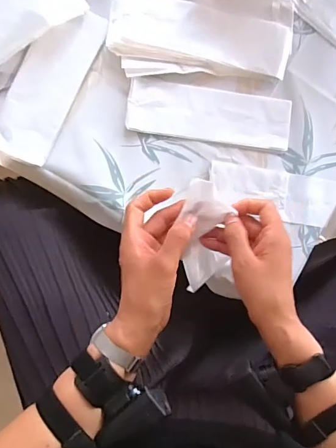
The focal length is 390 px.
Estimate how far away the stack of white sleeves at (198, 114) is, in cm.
62.3
